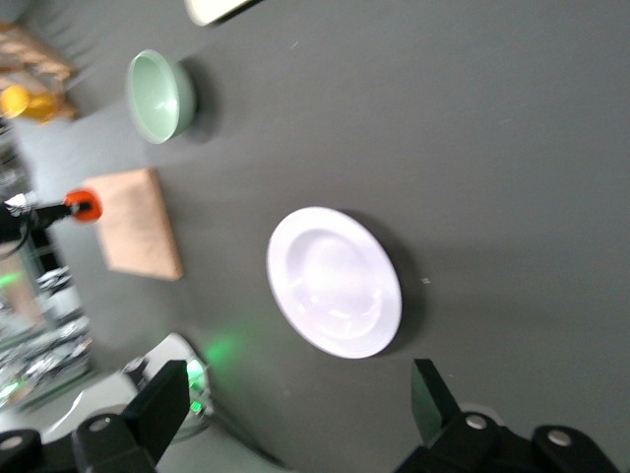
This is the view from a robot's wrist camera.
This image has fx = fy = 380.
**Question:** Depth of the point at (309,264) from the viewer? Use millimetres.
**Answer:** 555mm.

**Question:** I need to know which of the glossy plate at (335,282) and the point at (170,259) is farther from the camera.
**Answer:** The point at (170,259).

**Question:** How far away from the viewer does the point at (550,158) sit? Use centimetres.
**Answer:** 34.1cm.

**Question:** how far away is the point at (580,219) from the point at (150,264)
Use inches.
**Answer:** 32.4in.

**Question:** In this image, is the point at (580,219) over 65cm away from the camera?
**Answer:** Nope.

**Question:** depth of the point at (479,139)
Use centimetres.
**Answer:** 37.3cm.

